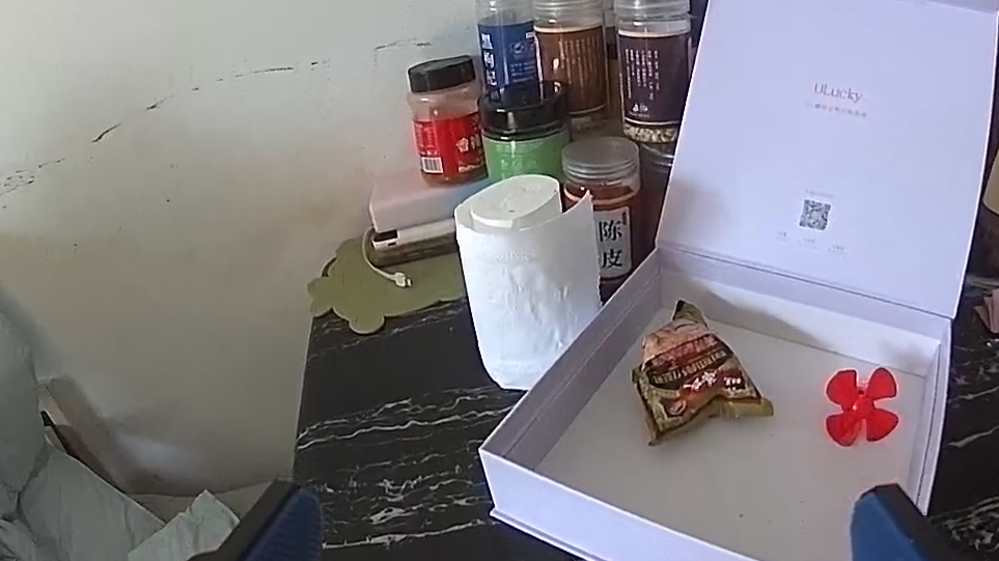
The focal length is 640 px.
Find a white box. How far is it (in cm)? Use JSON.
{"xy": [842, 87], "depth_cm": 40.8}
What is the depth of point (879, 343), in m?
0.416
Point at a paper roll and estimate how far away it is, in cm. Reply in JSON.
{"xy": [525, 251], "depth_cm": 37.3}
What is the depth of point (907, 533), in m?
0.090
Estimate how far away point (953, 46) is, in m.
0.371
